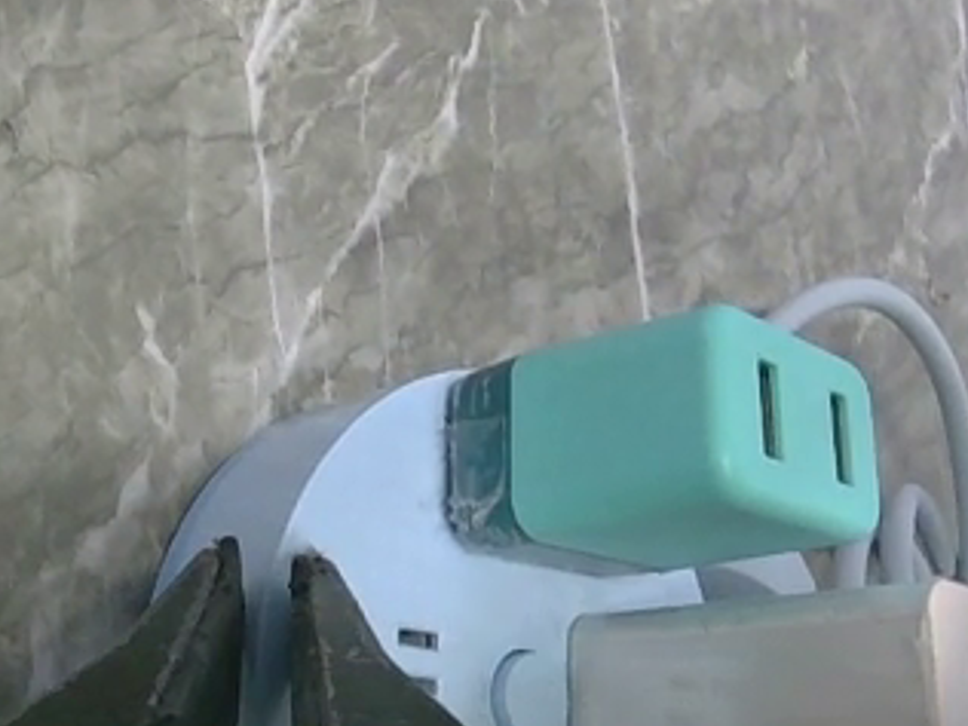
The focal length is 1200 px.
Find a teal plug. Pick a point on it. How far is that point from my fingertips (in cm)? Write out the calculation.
Where the fingertips would meet: at (263, 579), depth ≈ 14.9 cm
Teal plug: at (699, 436), depth ≈ 14.0 cm
Forward = object depth - fingertip depth = 14.0 - 14.9 = -0.9 cm
Right of the fingertips ≈ 5.1 cm
Down from the fingertips ≈ -1.8 cm
Straight-line distance = √(forward² + right² + down²) = √((-0.9)² + 5.1² + (-1.8)²) = 5.5 cm
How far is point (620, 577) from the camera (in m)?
0.180
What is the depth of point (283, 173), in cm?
20.5
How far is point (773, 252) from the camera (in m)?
0.309
